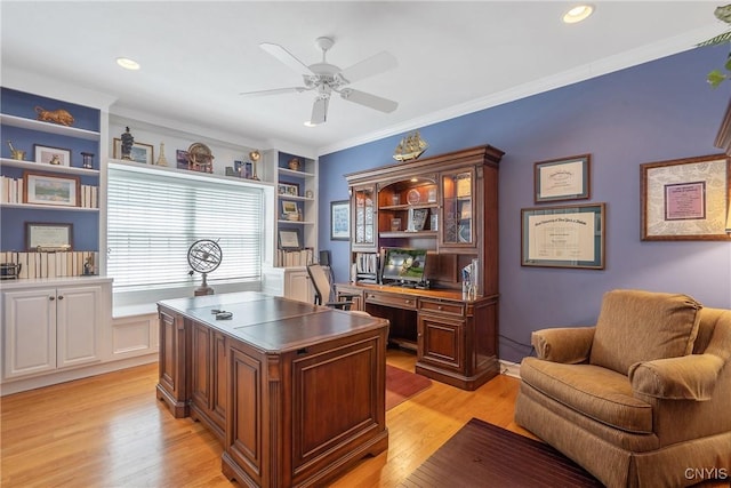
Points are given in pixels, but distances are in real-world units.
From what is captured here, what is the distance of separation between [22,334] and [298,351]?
2830 mm

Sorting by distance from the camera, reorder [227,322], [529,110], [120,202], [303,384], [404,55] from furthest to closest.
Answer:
[120,202], [529,110], [404,55], [227,322], [303,384]

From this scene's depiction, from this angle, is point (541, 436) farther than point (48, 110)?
No

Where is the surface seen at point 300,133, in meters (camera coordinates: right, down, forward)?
(-0.88, -1.50, 4.51)

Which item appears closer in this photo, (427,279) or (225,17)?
(225,17)

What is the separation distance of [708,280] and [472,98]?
242cm

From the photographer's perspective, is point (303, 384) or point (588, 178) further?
point (588, 178)

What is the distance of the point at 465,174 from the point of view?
10.5 ft

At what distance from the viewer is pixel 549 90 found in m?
2.97

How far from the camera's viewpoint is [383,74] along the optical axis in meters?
2.89

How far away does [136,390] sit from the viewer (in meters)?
2.93

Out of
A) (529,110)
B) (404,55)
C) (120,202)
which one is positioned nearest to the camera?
(404,55)

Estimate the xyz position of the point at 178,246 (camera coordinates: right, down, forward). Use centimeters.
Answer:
(-239, 3, 425)

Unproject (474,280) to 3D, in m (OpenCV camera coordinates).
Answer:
(1.06, 0.35, 3.22)

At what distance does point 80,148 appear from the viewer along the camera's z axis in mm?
3391

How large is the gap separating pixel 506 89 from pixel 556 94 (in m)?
0.44

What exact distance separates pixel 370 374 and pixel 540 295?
190 cm

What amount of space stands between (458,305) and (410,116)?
226 centimetres

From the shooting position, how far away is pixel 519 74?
2.90 metres

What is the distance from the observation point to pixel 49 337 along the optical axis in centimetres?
293

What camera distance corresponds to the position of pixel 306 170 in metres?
5.42

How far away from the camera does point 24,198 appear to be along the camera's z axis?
10.0 feet

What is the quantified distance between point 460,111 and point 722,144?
7.37 ft
